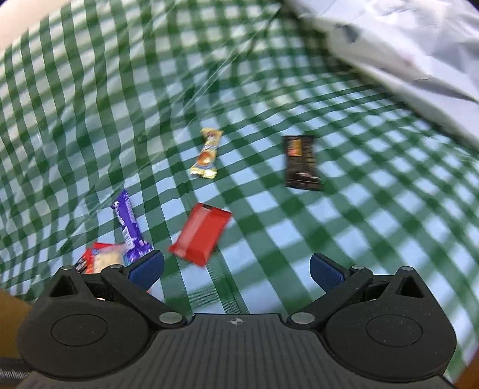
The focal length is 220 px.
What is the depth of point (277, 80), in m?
0.48
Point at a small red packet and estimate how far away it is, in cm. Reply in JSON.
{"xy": [200, 233], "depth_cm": 27.5}
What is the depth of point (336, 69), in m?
0.53
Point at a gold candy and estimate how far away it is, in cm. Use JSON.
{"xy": [206, 157], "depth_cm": 36.4}
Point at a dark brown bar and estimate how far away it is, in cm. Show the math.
Pixel: (300, 163)
Edge pixels: (285, 164), (315, 162)
Apparent size = √((315 - 285)² + (164 - 162)²) = 30 px
Actual size ≈ 4.5 cm
Depth = focal length · actual size / apparent size = 220 · 4.5 / 30 = 33.0 cm
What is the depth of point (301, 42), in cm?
48.1
